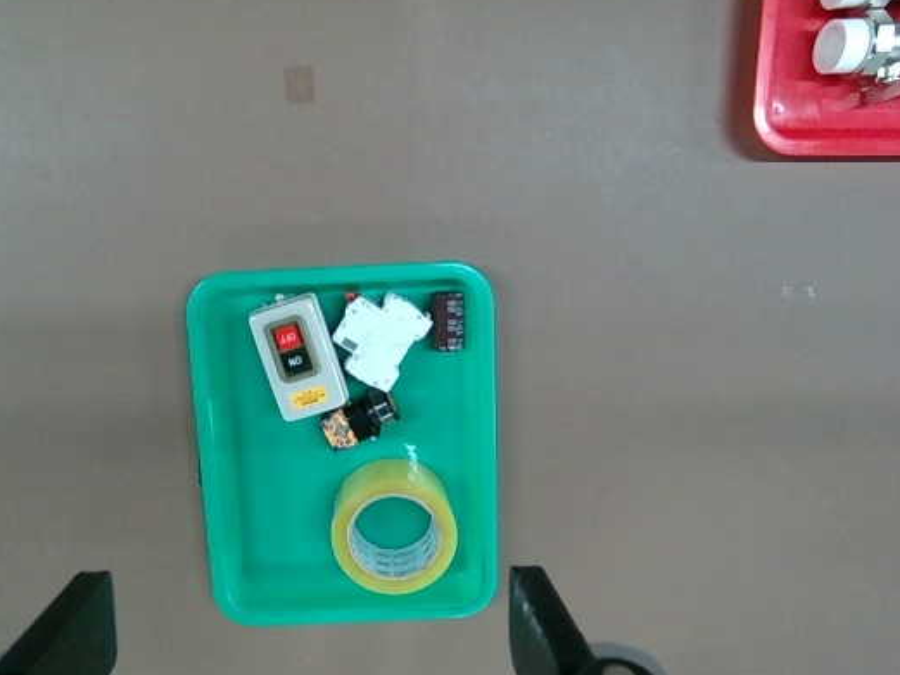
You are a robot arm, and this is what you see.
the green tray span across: 0.263 meters
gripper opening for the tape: 0.109 meters
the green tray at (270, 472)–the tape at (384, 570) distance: 0.137 meters
